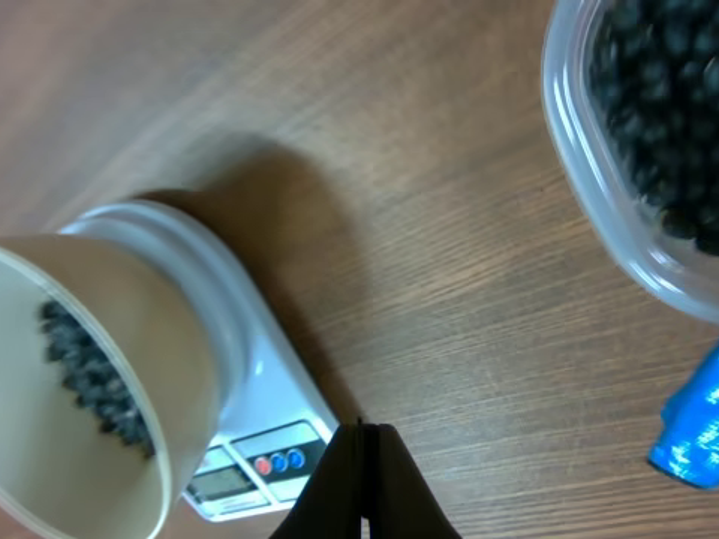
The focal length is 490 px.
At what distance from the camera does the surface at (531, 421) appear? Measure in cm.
24.4 cm

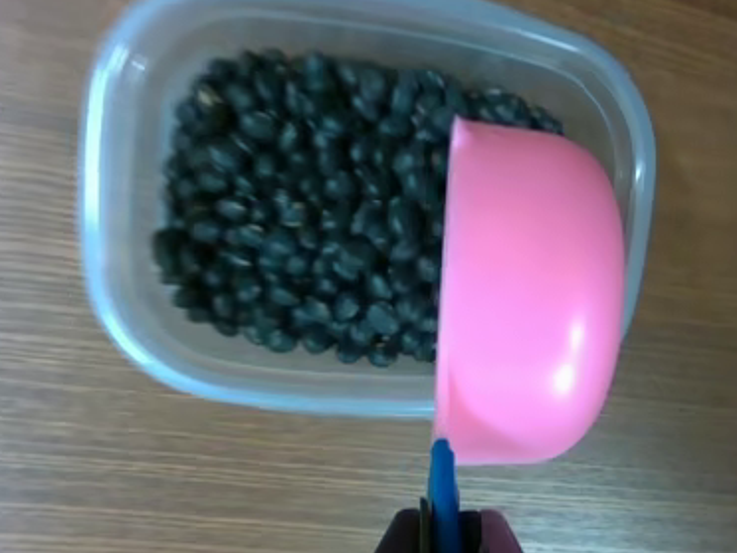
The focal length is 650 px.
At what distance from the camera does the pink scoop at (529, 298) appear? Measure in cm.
10.7 cm

